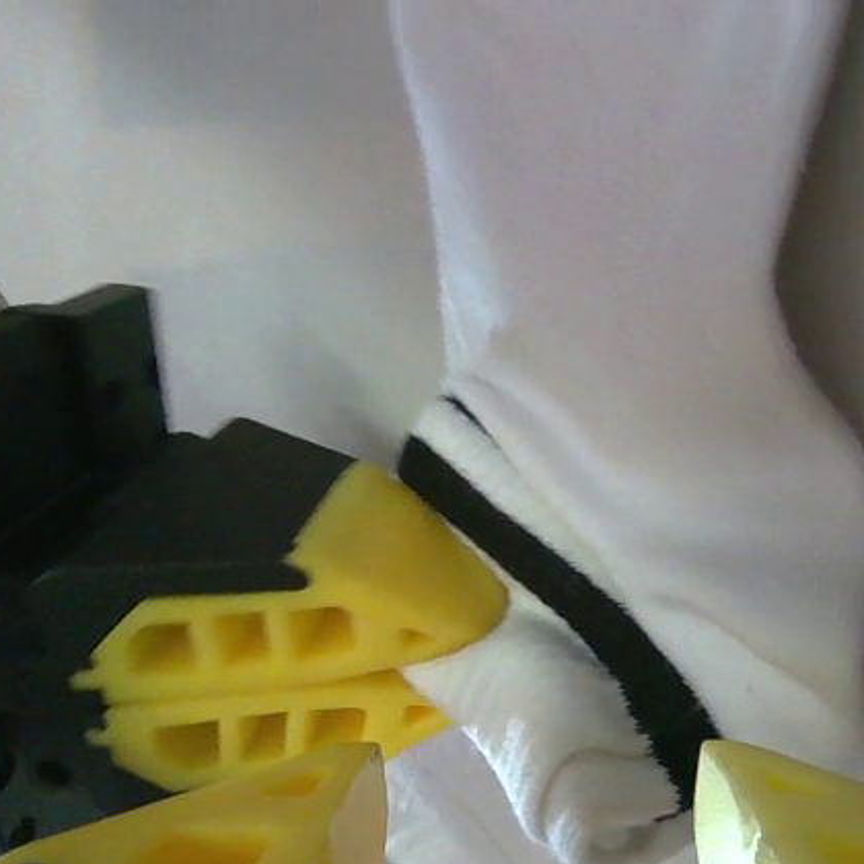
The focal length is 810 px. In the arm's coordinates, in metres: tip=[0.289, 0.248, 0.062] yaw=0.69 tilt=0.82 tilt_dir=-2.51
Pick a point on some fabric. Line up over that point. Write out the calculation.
Fabric: pixel (632, 443)
Where the gripper would land: (726, 658)
Error right in the image ≈ -0.025 m
Error up in the image ≈ 0.025 m
Image right, in the arm's axes = (cos(yaw), sin(yaw)) = (cos(0.69), sin(0.69)) = (0.771, 0.637)
Image up, in the arm's axes = (-sin(yaw), cos(yaw)) = (-0.637, 0.771)
Move = error right × image right + error up × image up = -0.025 × (0.771, 0.637) + 0.025 × (-0.637, 0.771) = (-0.035, 0.003) m
Target = tip + move = (0.289, 0.248) + (-0.035, 0.003) = (0.254, 0.251) m
Length of the move = √((-0.035)² + 0.003²) = 0.035 m
Lined up before moving (within 0.02 m)? 0.035 ≥ 0.02, so no
